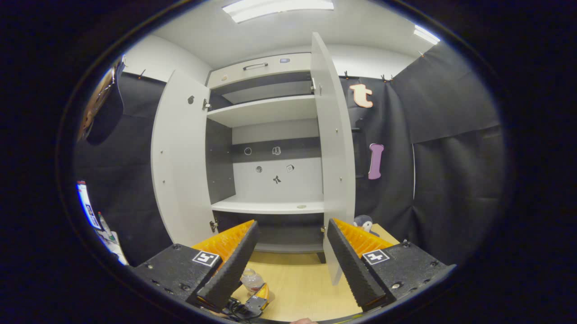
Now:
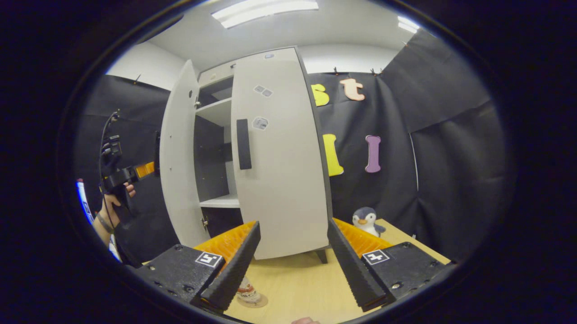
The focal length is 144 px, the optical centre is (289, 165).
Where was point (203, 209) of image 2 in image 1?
[214, 212]
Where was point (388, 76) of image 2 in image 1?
[398, 84]
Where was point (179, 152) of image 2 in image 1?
[190, 158]
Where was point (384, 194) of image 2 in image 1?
[382, 200]
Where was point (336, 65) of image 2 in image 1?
[347, 68]
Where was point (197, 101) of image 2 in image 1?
[207, 104]
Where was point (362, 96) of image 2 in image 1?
[371, 103]
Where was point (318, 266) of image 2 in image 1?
[318, 265]
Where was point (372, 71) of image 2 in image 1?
[383, 77]
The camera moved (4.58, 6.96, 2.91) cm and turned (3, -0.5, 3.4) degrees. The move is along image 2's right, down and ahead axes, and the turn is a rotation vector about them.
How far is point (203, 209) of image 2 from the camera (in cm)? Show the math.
Same point in image 1: (214, 212)
Lens distortion: too large to triangulate
Depth ≈ 50.4 cm
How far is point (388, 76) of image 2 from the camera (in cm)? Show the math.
Same point in image 1: (398, 84)
Lens distortion: too large to triangulate
Depth ≈ 78.2 cm
